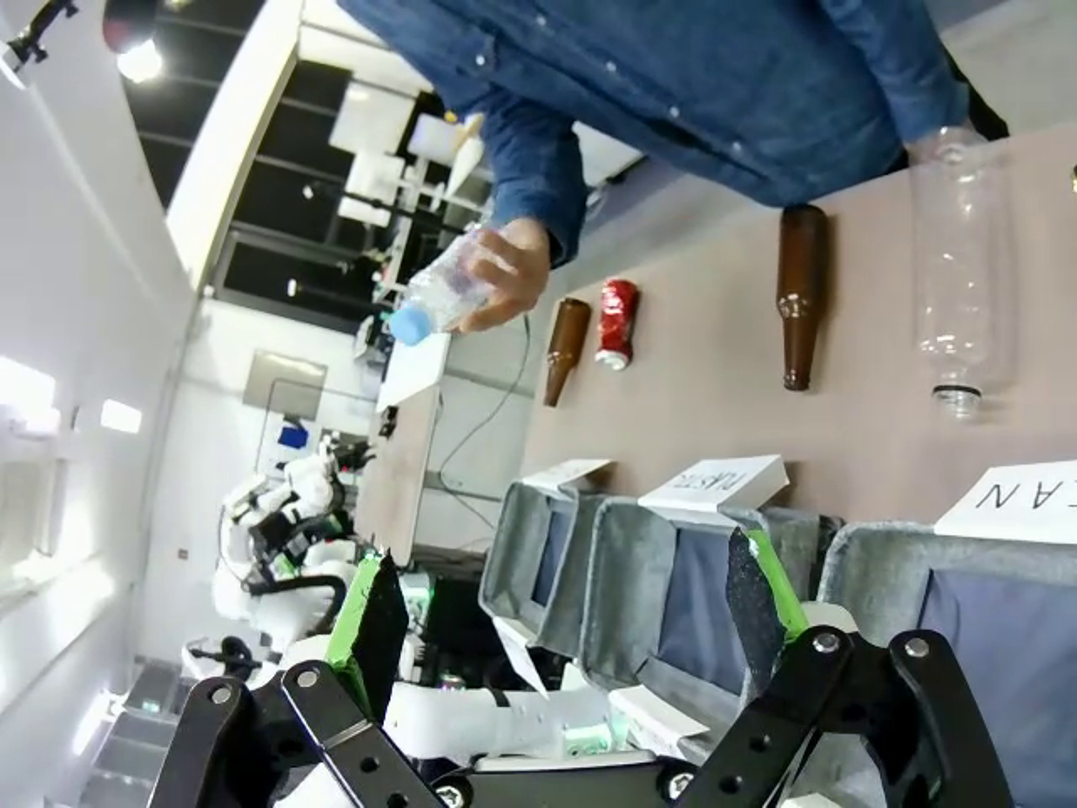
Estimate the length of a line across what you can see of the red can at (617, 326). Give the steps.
Physical size ≈ 12.2 cm
Opposite edges: (613, 369), (622, 280)
Size in pixels = sqrt((622 - 613)^2 + (369 - 280)^2) = 89 px
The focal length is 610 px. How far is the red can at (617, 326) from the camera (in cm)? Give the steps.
Distance = focal length * physical size / size in pixels = 610 * 12.2 / 89 = 83.6 cm
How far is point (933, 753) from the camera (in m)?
0.068
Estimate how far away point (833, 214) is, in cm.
51.3
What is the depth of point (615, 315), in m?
0.808
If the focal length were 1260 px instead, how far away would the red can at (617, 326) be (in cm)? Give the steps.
Distance = focal length * physical size / size in pixels = 1260 * 12.2 / 89 = 172.7 cm
